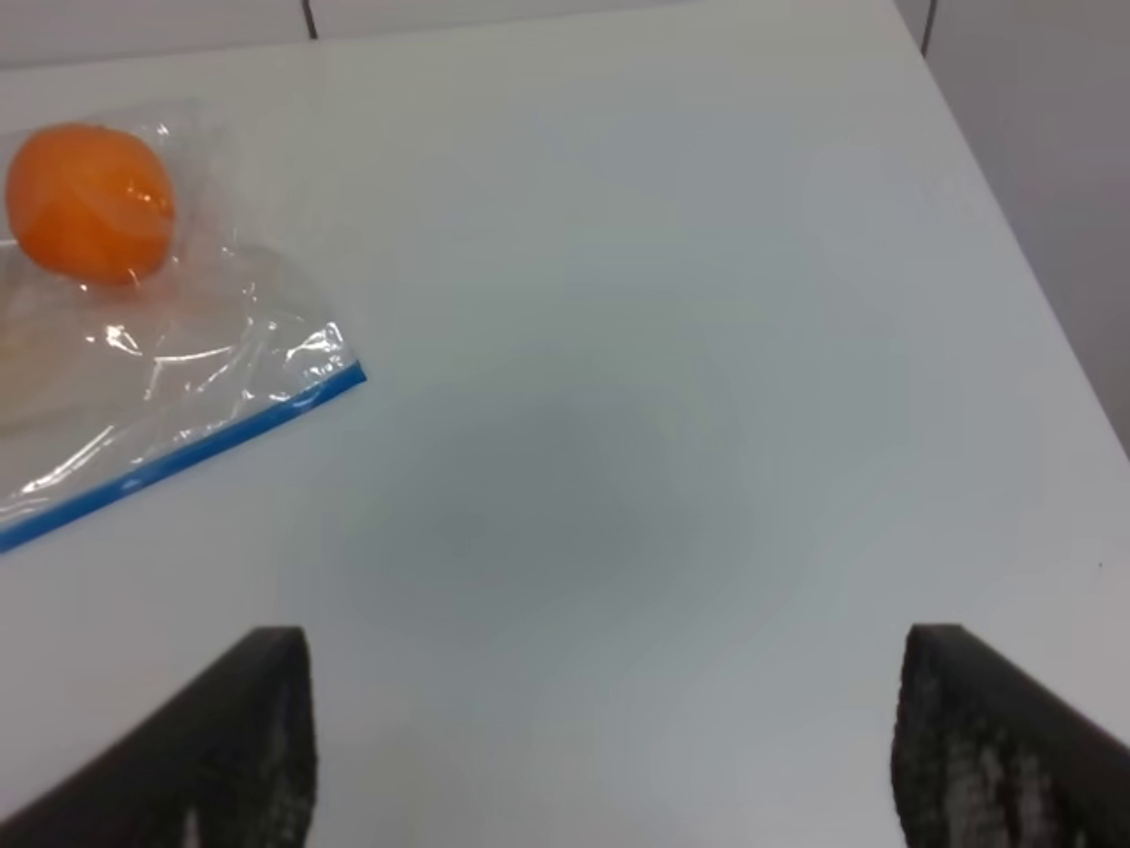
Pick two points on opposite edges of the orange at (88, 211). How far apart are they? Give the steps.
True span ≈ 7.0 cm
Endpoints: (76, 275), (105, 128)
Span in the image = sqrt((105 - 76)^2 + (275 - 128)^2) = 150 px
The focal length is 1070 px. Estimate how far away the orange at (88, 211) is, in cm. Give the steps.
Distance = focal length * true span / span in the image = 1070 * 7.0 / 150 = 49.9 cm
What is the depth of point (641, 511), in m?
0.449
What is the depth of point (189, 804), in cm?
8.7
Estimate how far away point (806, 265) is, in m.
0.538
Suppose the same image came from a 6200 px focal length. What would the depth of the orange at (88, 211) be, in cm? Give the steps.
Distance = focal length * true span / span in the image = 6200 * 7.0 / 150 = 289.3 cm
